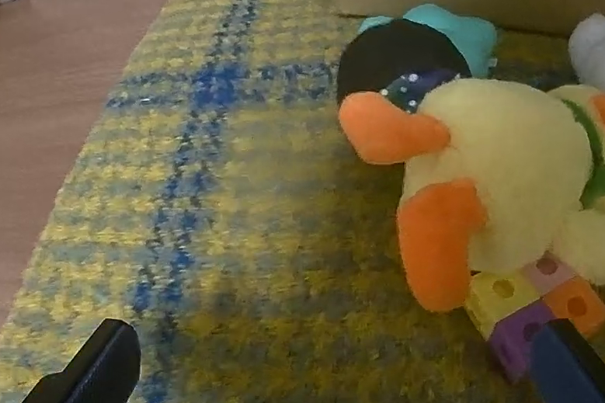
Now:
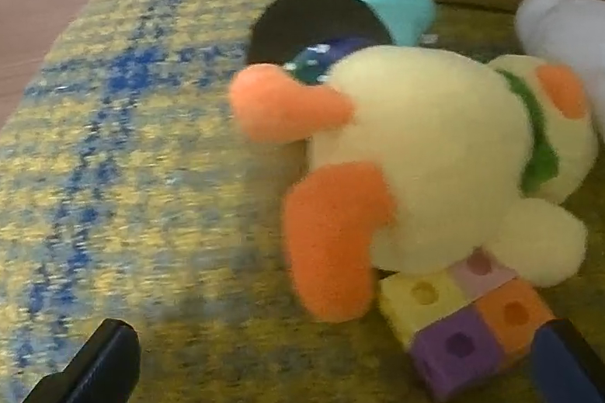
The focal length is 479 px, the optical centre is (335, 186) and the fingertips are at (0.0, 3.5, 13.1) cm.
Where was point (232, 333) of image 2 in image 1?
[334, 325]
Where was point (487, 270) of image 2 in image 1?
[553, 270]
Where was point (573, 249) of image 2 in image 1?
out of view
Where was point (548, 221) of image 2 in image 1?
[602, 229]
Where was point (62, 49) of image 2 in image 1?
[140, 62]
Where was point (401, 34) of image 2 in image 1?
[472, 60]
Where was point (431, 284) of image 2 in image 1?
[508, 281]
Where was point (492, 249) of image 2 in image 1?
[558, 252]
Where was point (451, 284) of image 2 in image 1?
[524, 281]
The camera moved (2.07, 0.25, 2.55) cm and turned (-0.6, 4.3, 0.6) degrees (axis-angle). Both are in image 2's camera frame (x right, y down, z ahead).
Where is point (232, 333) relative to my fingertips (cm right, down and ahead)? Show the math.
Same point in image 1: (334, 325)
Lens distortion: too large to triangulate
Depth by eye ≈ 14.8 cm
Right of the camera ≈ -3.3 cm
Down from the camera ≈ 4.8 cm
Offset = (right, down, depth) − fingertips = (-3.3, 4.8, 14.8) − (0.0, 3.5, 13.1) = (-3.3, 1.3, 1.7) cm
Is that point where the fingertips would close? maybe
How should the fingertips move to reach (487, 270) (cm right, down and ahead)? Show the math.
Same point in image 1: (553, 270)
Lens distortion: too large to triangulate
Depth by eye ≈ 13.8 cm
Right of the camera ≈ 4.6 cm
Down from the camera ≈ 2.5 cm
Offset = (right, down, depth) − fingertips = (4.6, 2.5, 13.8) − (0.0, 3.5, 13.1) = (4.6, -1.0, 0.7) cm
Is that point where the fingertips would close? maybe
